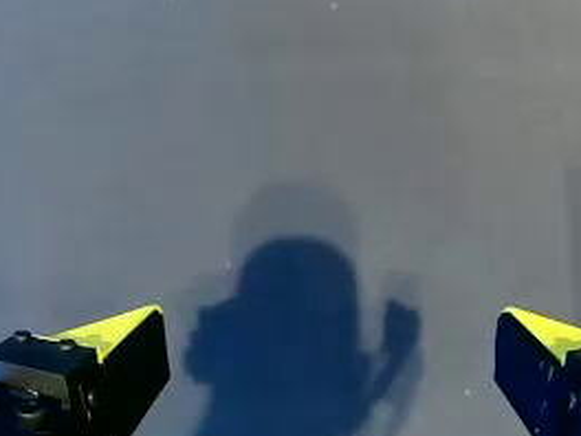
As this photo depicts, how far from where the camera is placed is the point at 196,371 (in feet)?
0.874

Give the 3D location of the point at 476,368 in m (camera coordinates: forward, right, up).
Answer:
(0.262, 0.112, -0.097)

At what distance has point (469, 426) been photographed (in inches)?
10.27

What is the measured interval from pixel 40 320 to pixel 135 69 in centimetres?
17.5

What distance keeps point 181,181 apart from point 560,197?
0.237 m

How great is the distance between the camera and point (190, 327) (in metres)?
0.267

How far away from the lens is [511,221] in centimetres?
26.2

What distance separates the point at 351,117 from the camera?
266mm

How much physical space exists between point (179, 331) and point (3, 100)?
19.8cm

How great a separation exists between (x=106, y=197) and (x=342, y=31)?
0.178 m

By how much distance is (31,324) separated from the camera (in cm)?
26.9

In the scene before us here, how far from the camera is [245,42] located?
26.9 cm

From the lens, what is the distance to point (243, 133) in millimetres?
268

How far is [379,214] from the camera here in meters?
0.265

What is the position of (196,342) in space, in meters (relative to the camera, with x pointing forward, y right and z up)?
(0.267, -0.056, -0.075)

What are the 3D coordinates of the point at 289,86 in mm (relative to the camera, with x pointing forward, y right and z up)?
(268, -1, 77)

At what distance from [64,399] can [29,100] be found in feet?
0.876

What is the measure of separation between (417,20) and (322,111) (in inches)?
3.39
